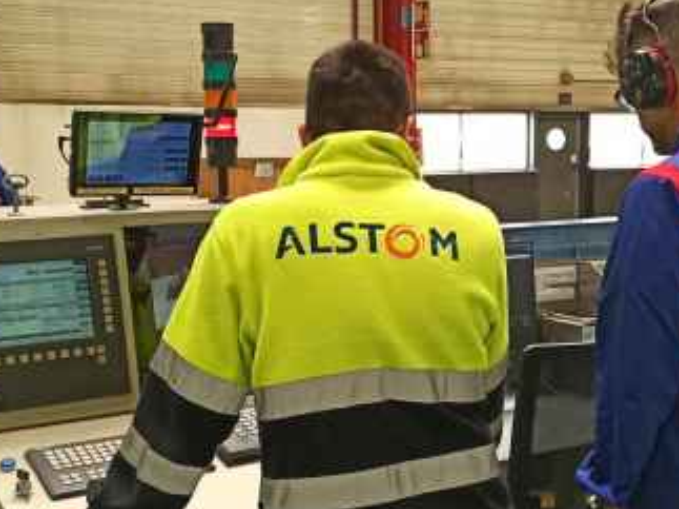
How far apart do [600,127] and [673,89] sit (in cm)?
695

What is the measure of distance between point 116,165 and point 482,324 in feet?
3.11

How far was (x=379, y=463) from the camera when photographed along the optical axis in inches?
58.0

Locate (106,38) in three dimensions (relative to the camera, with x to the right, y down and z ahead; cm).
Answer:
(-140, -129, 645)

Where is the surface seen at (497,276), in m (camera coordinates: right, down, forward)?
(0.23, 0.03, 1.61)

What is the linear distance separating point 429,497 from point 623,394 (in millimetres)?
439

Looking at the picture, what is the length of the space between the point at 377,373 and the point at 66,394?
891 millimetres

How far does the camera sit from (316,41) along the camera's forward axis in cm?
727

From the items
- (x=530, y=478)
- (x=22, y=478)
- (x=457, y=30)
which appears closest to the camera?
(x=22, y=478)

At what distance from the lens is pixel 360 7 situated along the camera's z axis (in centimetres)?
737

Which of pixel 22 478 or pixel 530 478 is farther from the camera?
pixel 530 478

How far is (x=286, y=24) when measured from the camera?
23.4ft

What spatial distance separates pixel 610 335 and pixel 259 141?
5264 millimetres

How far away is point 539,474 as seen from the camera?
7.33ft

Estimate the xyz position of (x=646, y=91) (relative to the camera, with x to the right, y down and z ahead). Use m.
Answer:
(0.54, -0.29, 1.93)

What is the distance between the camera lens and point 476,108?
7.91 metres

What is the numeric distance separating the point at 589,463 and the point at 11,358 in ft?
3.62

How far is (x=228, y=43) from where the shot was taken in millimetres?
2389

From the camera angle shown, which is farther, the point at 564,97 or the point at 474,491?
the point at 564,97

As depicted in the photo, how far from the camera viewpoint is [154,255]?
224 centimetres

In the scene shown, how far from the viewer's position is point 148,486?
149 centimetres

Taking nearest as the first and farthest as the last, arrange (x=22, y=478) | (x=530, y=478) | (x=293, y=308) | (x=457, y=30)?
(x=293, y=308) < (x=22, y=478) < (x=530, y=478) < (x=457, y=30)

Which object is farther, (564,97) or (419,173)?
(564,97)
